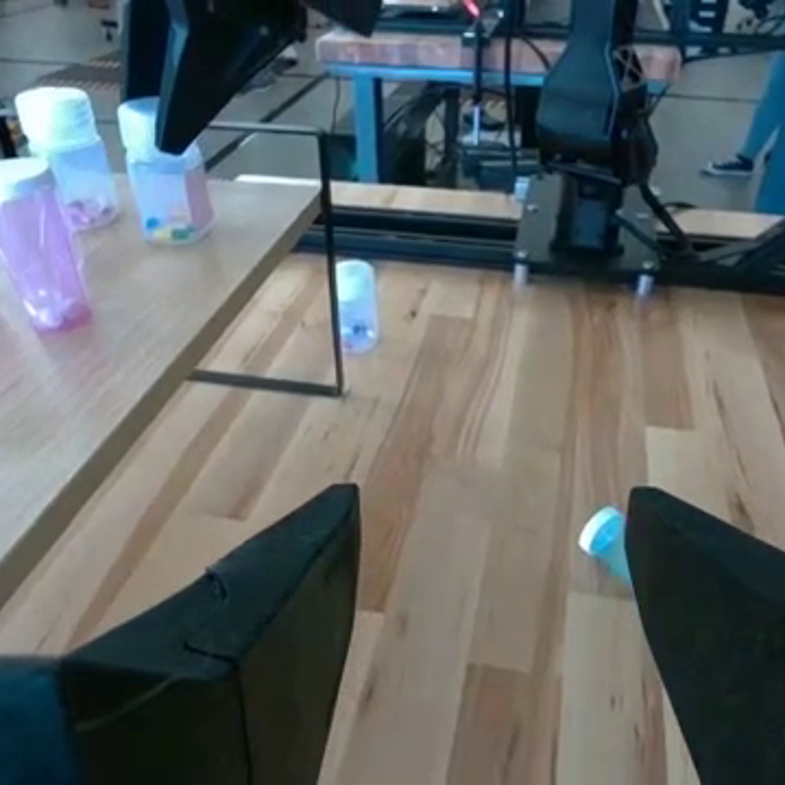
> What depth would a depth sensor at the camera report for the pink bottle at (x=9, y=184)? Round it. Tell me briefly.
That's 24 cm.
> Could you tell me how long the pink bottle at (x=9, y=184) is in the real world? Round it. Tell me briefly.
About 6 cm.
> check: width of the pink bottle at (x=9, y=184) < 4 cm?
Yes.
